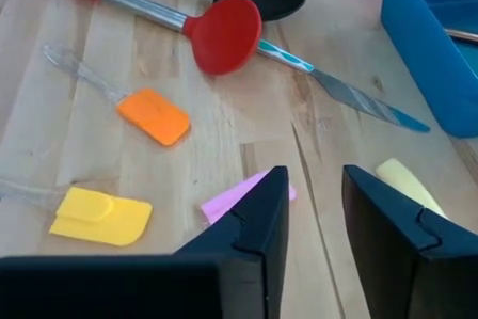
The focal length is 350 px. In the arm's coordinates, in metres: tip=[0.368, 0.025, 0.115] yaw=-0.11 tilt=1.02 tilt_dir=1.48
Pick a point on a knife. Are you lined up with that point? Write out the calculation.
Knife: pixel (360, 97)
Where the gripper would land, going straight down: (311, 283)
Offset right in the image ≈ 0.046 m
Offset up in the image ≈ 0.149 m
Image right, in the arm's axes = (cos(yaw), sin(yaw)) = (cos(-0.11), sin(-0.11)) = (0.994, -0.110)
Image up, in the arm's axes = (-sin(yaw), cos(yaw)) = (0.110, 0.994)
Move = offset right · image right + offset up · image up = 0.046 · (0.994, -0.110) + 0.149 · (0.110, 0.994) = (0.062, 0.143) m
Goal = tip + move = (0.368, 0.025) + (0.062, 0.143) = (0.430, 0.168) m
Distance to move = √(0.062² + 0.143²) = 0.156 m
Lined up (within 0.02 m)? 0.156 ≥ 0.02, so no
